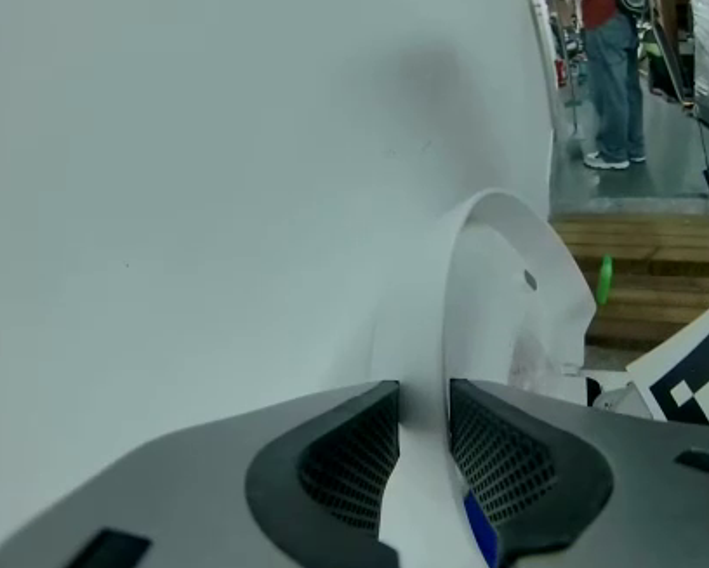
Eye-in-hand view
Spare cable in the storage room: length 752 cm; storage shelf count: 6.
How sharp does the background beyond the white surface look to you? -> Somewhat blurry
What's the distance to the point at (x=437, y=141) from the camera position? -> 27.3 centimetres.
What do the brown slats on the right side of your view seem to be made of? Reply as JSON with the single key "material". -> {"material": "wood"}
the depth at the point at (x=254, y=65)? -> 13.0 centimetres.
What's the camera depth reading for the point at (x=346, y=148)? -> 18.8 centimetres.
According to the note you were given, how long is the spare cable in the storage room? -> 752 cm
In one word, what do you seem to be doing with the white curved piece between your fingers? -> Gripping
